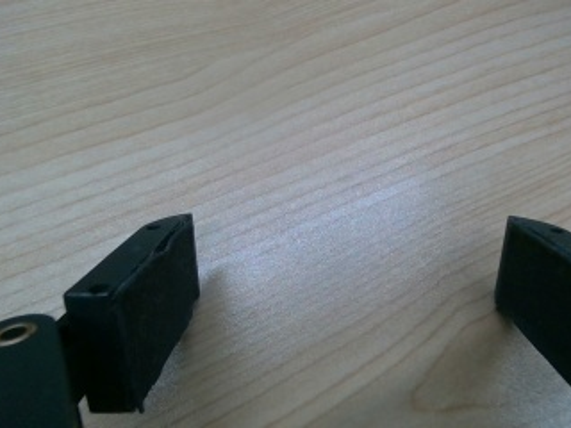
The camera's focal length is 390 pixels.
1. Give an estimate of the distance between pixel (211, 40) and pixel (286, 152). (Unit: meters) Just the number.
0.064
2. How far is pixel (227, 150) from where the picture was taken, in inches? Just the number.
5.1
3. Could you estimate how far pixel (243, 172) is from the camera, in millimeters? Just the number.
125
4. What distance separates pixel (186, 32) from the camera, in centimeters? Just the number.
15.8
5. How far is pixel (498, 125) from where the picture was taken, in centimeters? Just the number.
12.8
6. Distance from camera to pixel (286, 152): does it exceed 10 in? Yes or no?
No
